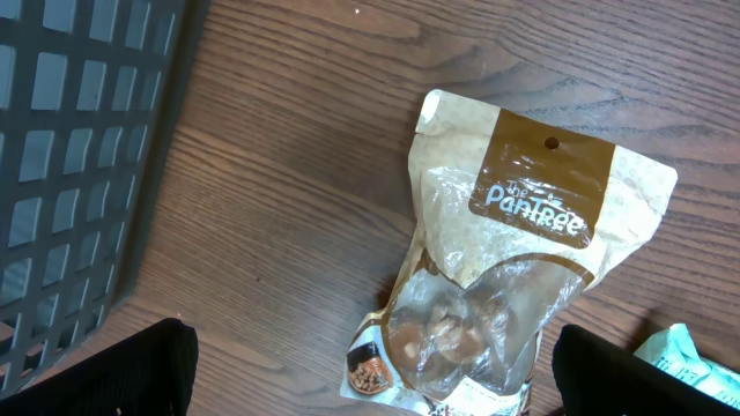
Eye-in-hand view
(1) What advance is still needed to bring the fingertips level with the brown Pantree snack pouch at pixel (x=540, y=201)?
a: 12 centimeters
b: 7 centimeters
Solution: a
(2) left/right distance from the fingertips to the brown Pantree snack pouch at pixel (x=540, y=201)
a: left 10 centimeters
b: right 10 centimeters
Solution: b
